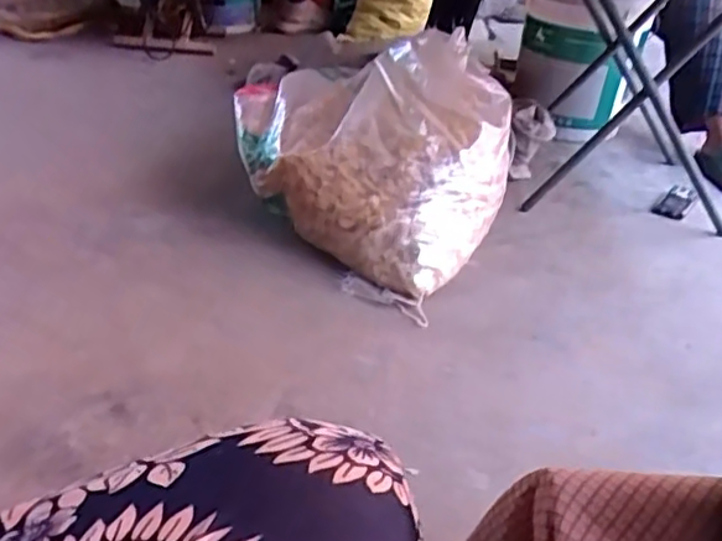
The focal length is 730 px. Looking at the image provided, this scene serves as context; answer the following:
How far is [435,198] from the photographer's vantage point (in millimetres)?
1128

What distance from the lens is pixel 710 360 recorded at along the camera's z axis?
3.168 ft

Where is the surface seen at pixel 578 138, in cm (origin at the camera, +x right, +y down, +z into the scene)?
(51.1, -31.1, 171.3)

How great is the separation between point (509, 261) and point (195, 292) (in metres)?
0.54

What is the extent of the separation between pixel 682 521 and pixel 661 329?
2.735 feet

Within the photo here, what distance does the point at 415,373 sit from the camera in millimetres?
962

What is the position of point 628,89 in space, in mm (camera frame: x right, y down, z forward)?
(572, -387, 1565)

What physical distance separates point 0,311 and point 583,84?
4.153ft

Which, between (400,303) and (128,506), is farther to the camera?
(400,303)

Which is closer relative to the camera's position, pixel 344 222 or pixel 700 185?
pixel 344 222

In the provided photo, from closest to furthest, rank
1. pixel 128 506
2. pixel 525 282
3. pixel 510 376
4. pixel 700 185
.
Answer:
1. pixel 128 506
2. pixel 510 376
3. pixel 525 282
4. pixel 700 185

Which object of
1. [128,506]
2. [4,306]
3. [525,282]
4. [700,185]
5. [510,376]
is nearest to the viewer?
[128,506]

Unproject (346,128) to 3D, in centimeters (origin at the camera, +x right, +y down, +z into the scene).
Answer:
(-2.5, -24.0, 122.0)

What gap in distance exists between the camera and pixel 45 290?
1098 millimetres

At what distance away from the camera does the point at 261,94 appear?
134.8cm

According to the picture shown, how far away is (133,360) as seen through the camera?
94.3cm

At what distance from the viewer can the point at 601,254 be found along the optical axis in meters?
1.32

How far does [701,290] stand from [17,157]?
135.6cm

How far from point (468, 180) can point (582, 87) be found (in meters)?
0.63

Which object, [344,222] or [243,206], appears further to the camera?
[243,206]

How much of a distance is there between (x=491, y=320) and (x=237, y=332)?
1.243 ft

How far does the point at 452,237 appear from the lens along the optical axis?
3.696 feet

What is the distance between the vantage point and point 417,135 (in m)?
1.19
